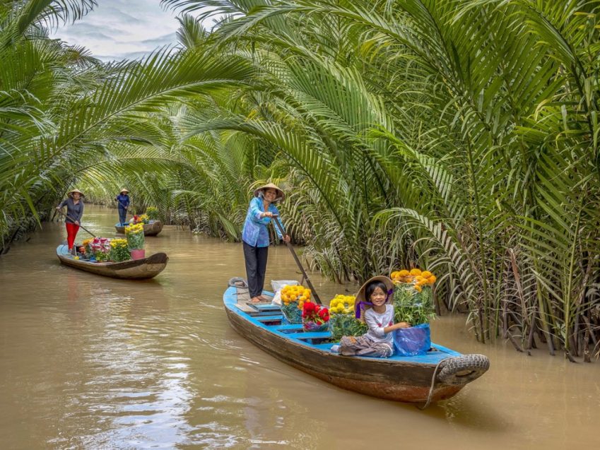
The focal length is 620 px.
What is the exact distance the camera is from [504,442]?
4132mm

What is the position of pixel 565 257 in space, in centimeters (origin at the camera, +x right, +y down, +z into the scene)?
(232, 29, 545)

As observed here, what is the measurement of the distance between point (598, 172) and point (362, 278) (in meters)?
4.18

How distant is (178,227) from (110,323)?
1686 centimetres

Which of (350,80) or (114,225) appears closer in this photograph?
(350,80)

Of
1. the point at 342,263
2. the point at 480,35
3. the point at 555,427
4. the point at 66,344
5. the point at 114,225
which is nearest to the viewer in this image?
the point at 555,427

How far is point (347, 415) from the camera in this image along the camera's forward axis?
15.1 feet

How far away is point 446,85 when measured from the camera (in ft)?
18.8

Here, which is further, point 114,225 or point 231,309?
point 114,225

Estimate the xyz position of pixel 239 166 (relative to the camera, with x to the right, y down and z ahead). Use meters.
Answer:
(-1.55, -1.51, 15.99)

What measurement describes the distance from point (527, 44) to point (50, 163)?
5.93 metres

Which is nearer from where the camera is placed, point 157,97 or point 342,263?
point 157,97

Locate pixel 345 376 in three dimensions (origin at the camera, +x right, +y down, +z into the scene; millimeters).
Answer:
(361, 1214, 4965)

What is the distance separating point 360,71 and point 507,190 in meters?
3.36

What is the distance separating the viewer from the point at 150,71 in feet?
24.1

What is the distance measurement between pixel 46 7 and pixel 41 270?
6499 mm

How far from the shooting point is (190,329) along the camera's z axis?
753 cm

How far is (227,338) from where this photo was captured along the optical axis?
23.1 feet

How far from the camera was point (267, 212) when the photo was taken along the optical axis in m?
7.48

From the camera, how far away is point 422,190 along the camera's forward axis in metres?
7.25

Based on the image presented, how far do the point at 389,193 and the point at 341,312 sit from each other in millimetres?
3269

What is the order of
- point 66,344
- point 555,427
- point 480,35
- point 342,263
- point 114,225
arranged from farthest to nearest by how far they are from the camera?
point 114,225
point 342,263
point 66,344
point 480,35
point 555,427

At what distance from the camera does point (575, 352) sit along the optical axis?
18.9 ft
